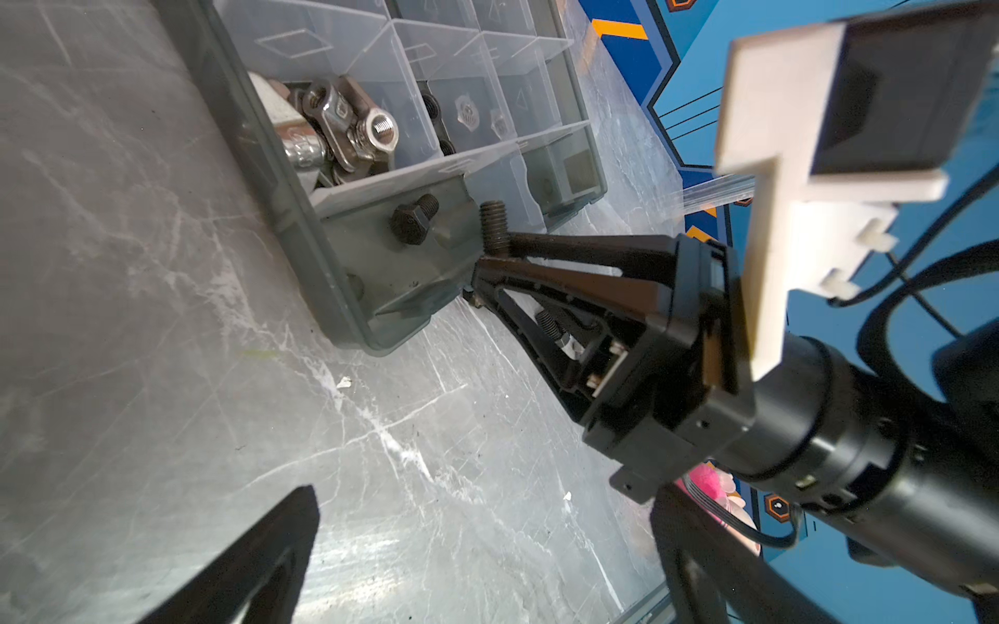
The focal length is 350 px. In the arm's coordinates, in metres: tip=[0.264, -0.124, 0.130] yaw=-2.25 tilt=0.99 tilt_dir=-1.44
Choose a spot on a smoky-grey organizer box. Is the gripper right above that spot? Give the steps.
Smoky-grey organizer box: at (476, 50)
Where the gripper would land: (307, 448)
Gap right in the picture ≈ 0.060 m
Gap up in the picture ≈ 0.220 m
Picture right, in the arm's axes = (cos(yaw), sin(yaw)) = (cos(-2.25), sin(-2.25)) = (-0.628, -0.778)
Picture up, in the arm's axes = (-sin(yaw), cos(yaw)) = (0.778, -0.628)
Move = gap right × picture right + gap up × picture up = 0.060 × (-0.628, -0.778) + 0.220 × (0.778, -0.628) = (0.133, -0.185) m
Target = tip + move = (0.264, -0.124) + (0.133, -0.185) = (0.397, -0.309) m
Distance to move = √(0.133² + (-0.185)²) = 0.228 m
Lined up (within 0.02 m)? 0.228 ≥ 0.02, so no
